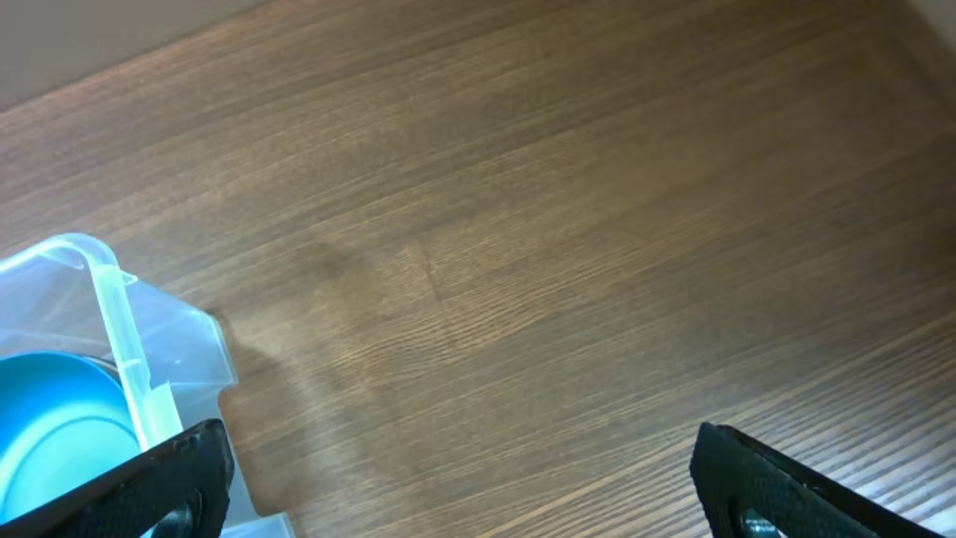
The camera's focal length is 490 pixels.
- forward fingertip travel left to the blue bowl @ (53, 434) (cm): 18.4
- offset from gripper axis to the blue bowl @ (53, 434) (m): 0.297 left, then 0.175 down
